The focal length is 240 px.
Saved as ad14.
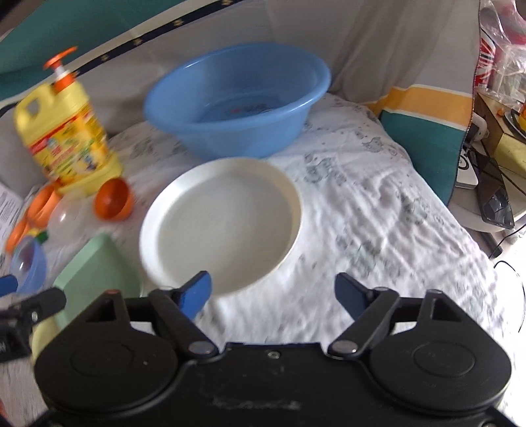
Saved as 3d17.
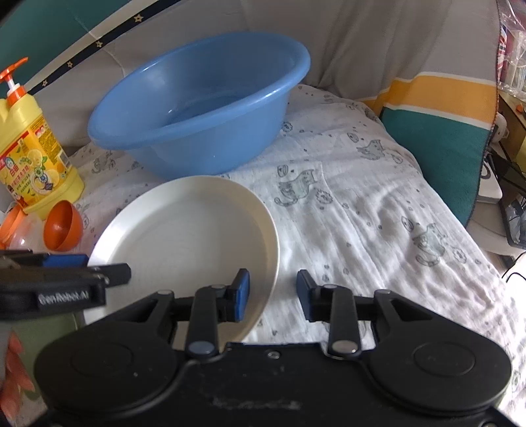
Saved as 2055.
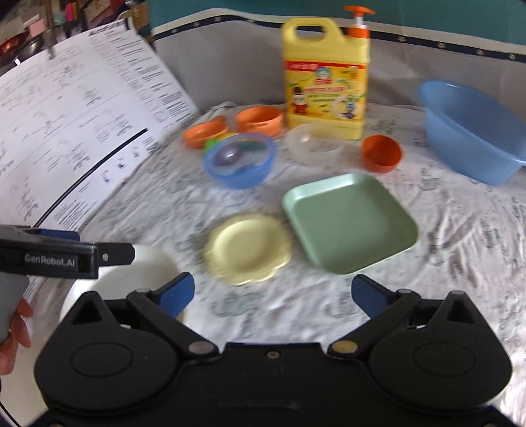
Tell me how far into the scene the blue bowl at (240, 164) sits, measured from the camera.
394mm
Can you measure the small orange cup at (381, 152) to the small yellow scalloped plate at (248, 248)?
253mm
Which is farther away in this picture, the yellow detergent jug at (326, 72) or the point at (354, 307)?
the yellow detergent jug at (326, 72)
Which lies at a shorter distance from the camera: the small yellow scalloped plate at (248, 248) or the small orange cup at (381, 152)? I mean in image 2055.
the small yellow scalloped plate
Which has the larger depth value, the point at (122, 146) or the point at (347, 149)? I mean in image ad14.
the point at (122, 146)
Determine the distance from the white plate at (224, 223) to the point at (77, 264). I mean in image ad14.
233mm
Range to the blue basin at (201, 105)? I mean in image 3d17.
351mm
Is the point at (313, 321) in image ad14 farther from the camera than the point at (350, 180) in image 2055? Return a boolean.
false
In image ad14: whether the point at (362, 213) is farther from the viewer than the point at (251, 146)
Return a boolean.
false
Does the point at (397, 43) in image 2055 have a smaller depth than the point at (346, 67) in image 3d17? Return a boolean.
false
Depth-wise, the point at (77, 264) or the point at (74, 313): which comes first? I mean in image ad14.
the point at (74, 313)
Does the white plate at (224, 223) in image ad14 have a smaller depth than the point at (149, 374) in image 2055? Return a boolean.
false
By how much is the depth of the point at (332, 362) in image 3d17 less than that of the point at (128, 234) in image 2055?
264mm
